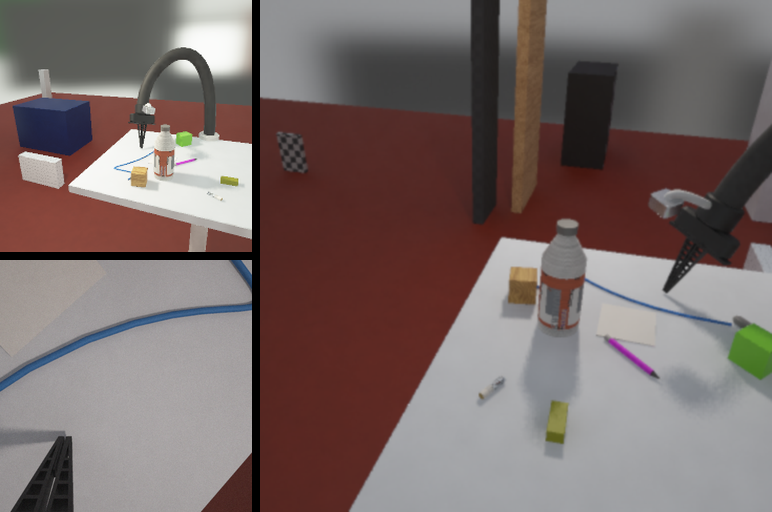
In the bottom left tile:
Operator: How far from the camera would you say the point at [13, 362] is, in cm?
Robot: I'd estimate 15.8 cm.
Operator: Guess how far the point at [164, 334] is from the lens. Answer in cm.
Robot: Approximately 18.6 cm.
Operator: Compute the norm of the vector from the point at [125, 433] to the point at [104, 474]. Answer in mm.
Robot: About 36 mm.
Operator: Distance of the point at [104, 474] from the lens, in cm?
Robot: It's 18.1 cm away.
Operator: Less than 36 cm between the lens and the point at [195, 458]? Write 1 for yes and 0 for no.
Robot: 1
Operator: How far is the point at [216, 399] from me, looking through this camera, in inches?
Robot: I'd say 8.0 in.
